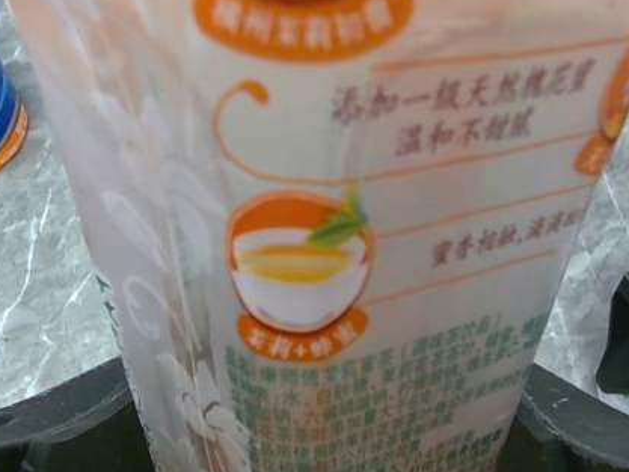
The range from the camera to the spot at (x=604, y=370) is 0.337m.
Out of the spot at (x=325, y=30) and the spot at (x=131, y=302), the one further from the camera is the spot at (x=131, y=302).
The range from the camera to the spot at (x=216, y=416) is 0.064m.
